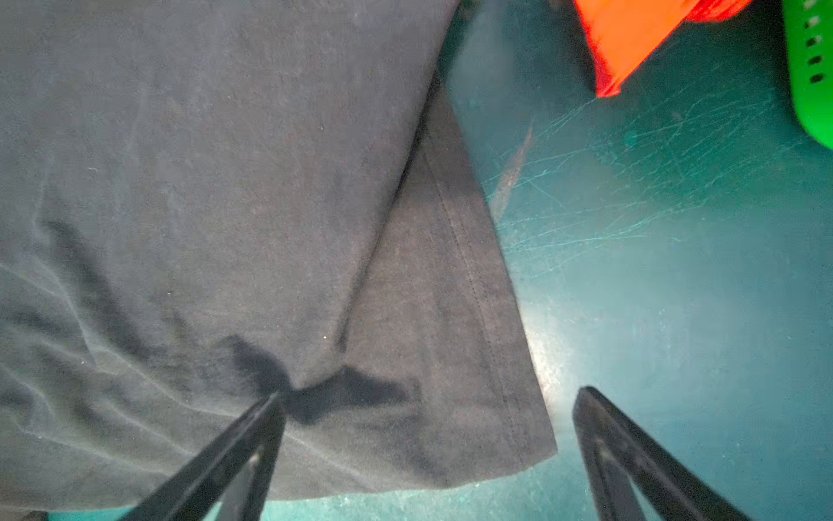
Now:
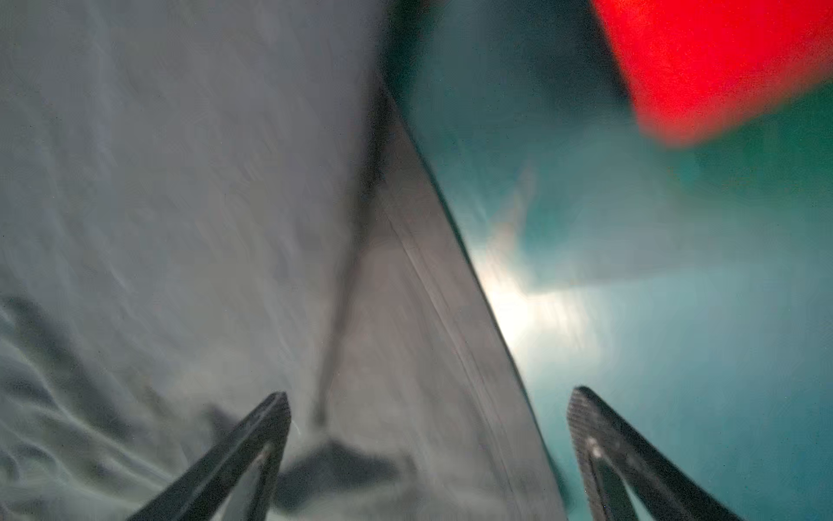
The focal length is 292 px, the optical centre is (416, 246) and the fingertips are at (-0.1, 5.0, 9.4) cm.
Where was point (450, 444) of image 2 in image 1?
[456, 364]
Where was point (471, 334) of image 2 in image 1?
[482, 258]
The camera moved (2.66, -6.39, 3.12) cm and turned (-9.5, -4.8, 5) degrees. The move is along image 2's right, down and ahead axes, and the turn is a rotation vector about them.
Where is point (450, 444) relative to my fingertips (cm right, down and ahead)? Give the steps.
Match in image 1: (456, 364)
Lens distortion: small
Without the rotation = (456, 364) rotated by (9.5, 4.8, -5) degrees = (486, 307)
Parallax in y = 307 - 444 = -137 px
Pixels from centre = 307 - 246 = 61 px
Depth = (focal length × move down - pixels from centre × move ahead) / parallax = (292 × (-6.39) - 61 × 3.12) / (-137) = (-1865.88 - 190.32) / (-137) = -2056.2 / (-137) = 15.0 cm
Right of the camera ≈ 1.8 cm
Down from the camera ≈ 9.6 cm
From the fingertips = (right, down, depth) - fingertips = (1.8, 9.6, 15.0) - (-0.1, 5.0, 9.4) = (1.9, 4.6, 5.6) cm
Would closing now pinch that exact spot? no
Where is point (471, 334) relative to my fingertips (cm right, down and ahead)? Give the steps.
Match in image 1: (482, 258)
Lens distortion: small
Without the rotation = (482, 258) rotated by (9.5, 4.8, -5) degrees = (508, 202)
Parallax in y = 202 - 334 = -132 px
Pixels from centre = 202 - 246 = -44 px
Depth = (focal length × move down - pixels from centre × move ahead) / parallax = (292 × (-6.39) - (-44) × 3.12) / (-132) = (-1865.88 - (-137.28)) / (-132) = -1728.6 / (-132) = 13.1 cm
Right of the camera ≈ 2.5 cm
Down from the camera ≈ 3.7 cm
From the fingertips = (right, down, depth) - fingertips = (2.5, 3.7, 13.1) - (-0.1, 5.0, 9.4) = (2.6, -1.3, 3.7) cm
Would closing now pinch that exact spot? no
